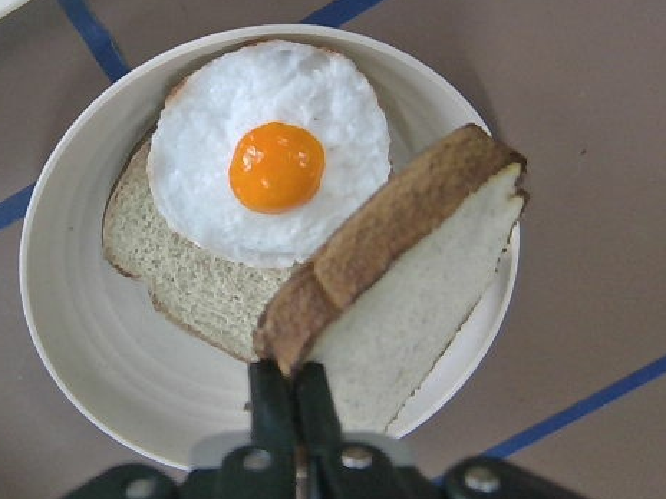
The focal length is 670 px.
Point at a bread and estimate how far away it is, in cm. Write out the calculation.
Pixel: (379, 303)
Edges: (326, 369), (488, 137)
Span in the image = √((488 - 326)² + (369 - 137)²) = 283 px
Real span ≈ 7.1 cm
Depth = focal length × real span / span in the image = 670 × 7.1 / 283 = 16.8 cm
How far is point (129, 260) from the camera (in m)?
0.266
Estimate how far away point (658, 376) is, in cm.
33.1
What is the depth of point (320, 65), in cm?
24.1
